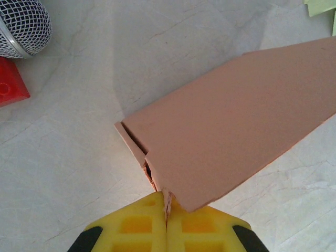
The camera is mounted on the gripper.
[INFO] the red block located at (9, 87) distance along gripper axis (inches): 3
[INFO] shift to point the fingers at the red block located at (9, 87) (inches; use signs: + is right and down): -5, -1
